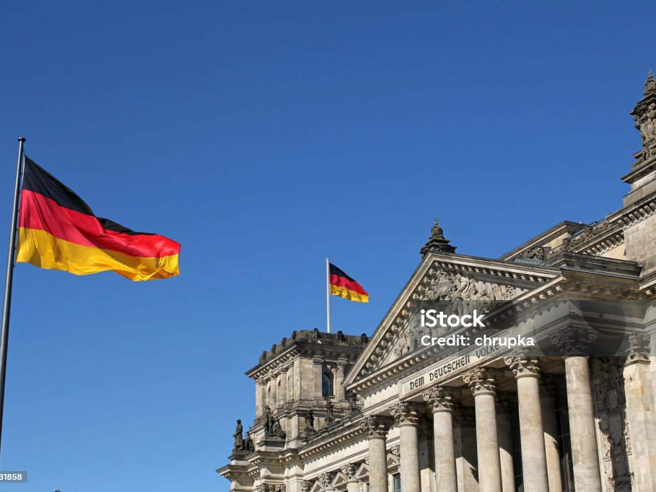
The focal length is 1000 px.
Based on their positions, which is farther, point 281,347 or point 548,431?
point 281,347

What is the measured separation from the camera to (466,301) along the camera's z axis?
41.9m

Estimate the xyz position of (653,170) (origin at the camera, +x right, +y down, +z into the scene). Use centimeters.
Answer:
(1253, -290, 3841)

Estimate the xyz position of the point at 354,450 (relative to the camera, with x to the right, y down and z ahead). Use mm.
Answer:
(1594, 12205, 59706)

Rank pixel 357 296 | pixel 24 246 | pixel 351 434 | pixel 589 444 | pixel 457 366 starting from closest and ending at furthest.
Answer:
1. pixel 24 246
2. pixel 589 444
3. pixel 457 366
4. pixel 351 434
5. pixel 357 296

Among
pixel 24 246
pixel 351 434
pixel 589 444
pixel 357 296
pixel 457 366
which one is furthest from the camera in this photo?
pixel 357 296

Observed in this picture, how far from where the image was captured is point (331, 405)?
2729 inches

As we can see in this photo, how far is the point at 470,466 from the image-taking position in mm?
45283

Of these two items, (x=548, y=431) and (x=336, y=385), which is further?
(x=336, y=385)

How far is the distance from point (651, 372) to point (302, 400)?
3646 centimetres

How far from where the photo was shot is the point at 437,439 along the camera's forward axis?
42925mm

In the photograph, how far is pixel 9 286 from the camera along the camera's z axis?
22.2m

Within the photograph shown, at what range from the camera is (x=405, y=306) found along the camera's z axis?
46936mm

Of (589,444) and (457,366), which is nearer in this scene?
(589,444)

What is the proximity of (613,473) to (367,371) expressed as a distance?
51.4 feet

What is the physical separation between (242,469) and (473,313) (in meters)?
33.9

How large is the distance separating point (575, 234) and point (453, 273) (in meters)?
6.03

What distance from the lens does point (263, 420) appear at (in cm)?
7317

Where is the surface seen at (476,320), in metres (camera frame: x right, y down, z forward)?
(6.04, 3.03, 40.60)

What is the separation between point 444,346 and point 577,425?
8858mm

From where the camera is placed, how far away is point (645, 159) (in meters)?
39.1

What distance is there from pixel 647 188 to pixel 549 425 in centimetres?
1036

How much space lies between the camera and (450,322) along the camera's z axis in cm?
4295
